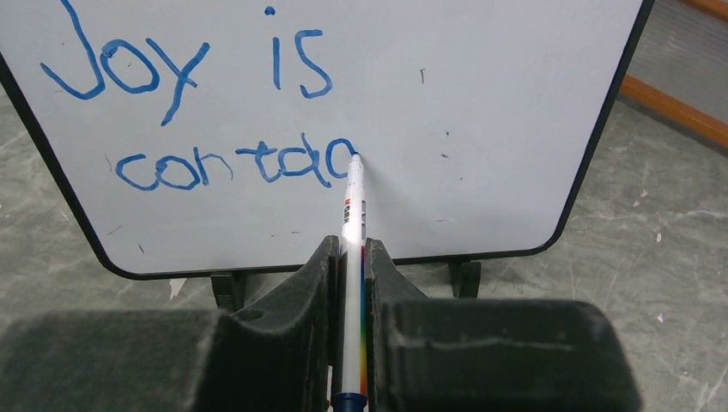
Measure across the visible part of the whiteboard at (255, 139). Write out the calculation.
Physical span ≈ 29.5 cm
Edges: (34, 139), (596, 139)
Span in pixels = 596 - 34 = 562 px
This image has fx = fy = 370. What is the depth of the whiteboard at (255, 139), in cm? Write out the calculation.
Distance from the camera = focal length * physical span / span in pixels = 370 * 29.5 / 562 = 19.4 cm
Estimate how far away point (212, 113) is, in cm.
18.8
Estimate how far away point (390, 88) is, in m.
0.184
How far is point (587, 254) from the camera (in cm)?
29.2
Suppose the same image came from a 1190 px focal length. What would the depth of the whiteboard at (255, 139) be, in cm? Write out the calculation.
Distance from the camera = focal length * physical span / span in pixels = 1190 * 29.5 / 562 = 62.5 cm
